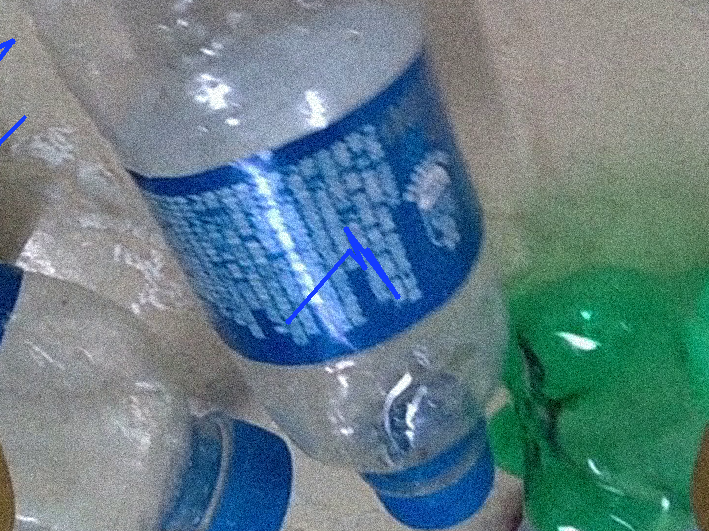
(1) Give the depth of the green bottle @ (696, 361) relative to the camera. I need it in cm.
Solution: 15.7 centimeters
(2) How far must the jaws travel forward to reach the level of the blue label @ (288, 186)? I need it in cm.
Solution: 3.1 centimeters
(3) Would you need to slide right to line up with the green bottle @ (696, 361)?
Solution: yes
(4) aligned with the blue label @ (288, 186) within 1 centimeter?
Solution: no
